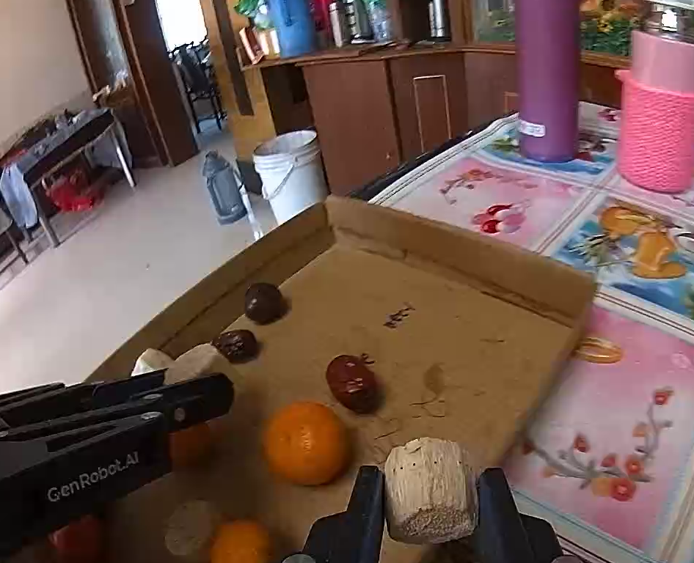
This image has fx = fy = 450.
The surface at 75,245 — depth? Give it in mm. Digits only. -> 2784
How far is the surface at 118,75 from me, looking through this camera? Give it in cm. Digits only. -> 335.5
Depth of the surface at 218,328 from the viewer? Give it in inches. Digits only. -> 11.4
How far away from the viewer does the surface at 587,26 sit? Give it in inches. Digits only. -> 39.2
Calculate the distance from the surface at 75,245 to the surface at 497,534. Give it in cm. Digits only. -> 336.6
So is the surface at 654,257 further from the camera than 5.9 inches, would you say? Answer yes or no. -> Yes.
